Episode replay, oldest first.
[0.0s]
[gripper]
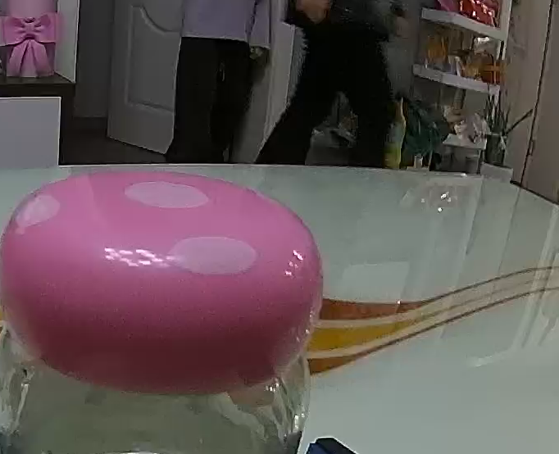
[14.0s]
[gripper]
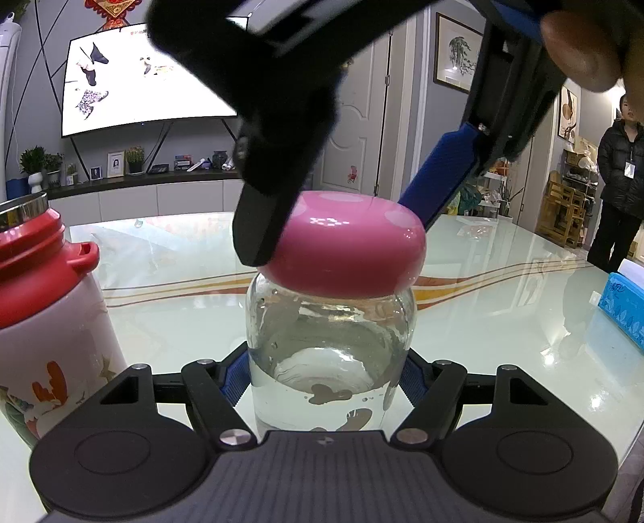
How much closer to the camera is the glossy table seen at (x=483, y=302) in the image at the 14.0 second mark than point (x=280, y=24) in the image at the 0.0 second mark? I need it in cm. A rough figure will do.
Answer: 188
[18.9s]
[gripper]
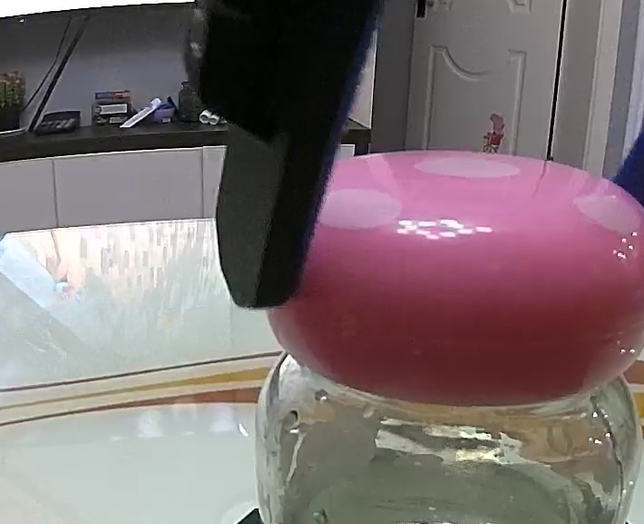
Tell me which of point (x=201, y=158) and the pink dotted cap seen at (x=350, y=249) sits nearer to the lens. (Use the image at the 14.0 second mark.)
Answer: pink dotted cap seen at (x=350, y=249)
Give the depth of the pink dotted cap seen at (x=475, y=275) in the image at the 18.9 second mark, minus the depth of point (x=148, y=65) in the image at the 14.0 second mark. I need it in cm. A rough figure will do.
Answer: -122
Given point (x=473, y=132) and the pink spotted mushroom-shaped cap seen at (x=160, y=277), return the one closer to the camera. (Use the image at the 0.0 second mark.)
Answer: pink spotted mushroom-shaped cap seen at (x=160, y=277)
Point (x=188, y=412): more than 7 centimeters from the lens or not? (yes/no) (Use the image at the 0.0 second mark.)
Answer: yes
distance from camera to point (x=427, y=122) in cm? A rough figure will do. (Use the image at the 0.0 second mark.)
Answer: 227
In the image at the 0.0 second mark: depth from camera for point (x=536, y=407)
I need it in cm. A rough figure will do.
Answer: 32
